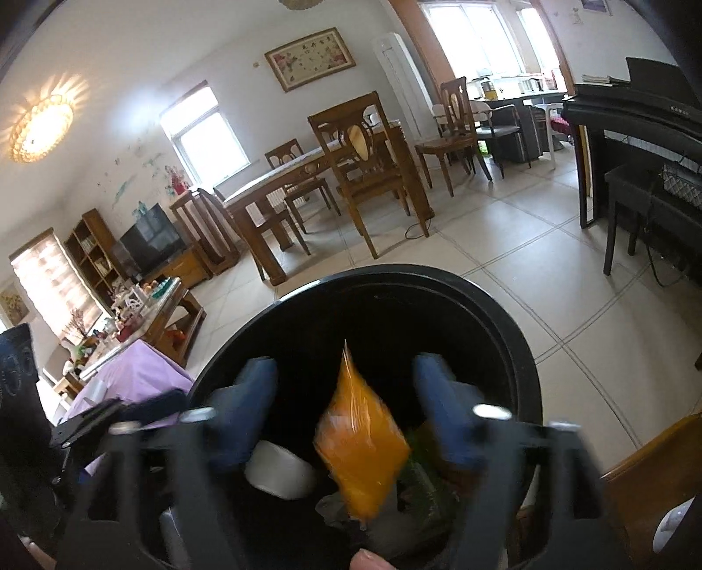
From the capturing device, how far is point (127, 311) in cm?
179.9

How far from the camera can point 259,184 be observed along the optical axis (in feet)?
5.725

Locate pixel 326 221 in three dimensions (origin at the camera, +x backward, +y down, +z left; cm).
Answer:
(-276.3, -75.8, 20.5)

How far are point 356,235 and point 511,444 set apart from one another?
7.114ft

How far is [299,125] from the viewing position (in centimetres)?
273.8

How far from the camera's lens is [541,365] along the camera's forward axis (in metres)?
0.732

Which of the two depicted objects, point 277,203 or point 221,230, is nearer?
point 277,203

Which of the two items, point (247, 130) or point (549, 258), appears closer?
point (549, 258)

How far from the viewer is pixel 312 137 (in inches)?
111.26

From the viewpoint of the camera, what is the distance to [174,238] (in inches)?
116.53

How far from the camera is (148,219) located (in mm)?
2794

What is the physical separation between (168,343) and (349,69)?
11.185 ft

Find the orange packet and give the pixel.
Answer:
(360,443)

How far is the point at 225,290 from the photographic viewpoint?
255.5 centimetres

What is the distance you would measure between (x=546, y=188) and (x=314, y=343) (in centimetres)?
219.5

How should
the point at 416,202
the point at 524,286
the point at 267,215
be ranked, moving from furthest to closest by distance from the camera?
the point at 267,215
the point at 416,202
the point at 524,286

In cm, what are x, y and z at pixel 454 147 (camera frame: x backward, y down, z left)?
(-185.9, -119.3, -88.7)

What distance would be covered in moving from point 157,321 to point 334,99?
9.711ft
